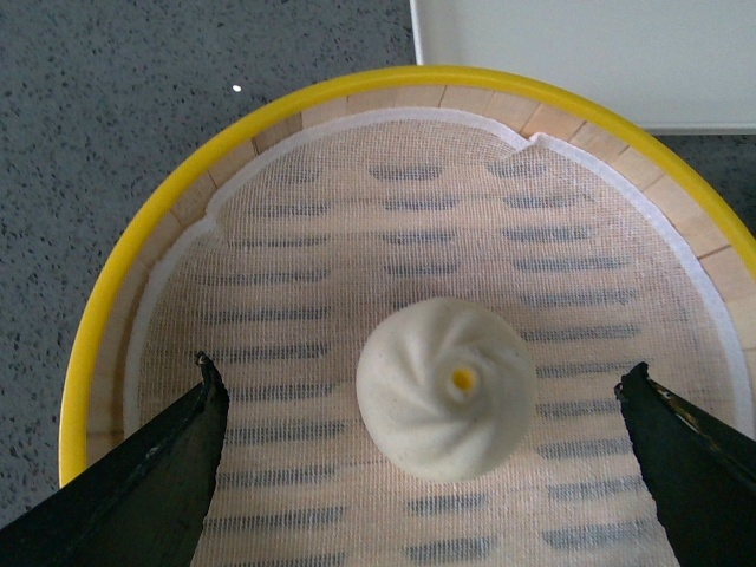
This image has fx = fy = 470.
1. How far must the fingertips go to be at the yellow-rimmed wooden steamer basket at (305, 495)? Report lengths in inches. Roughly is fine.
3 inches.
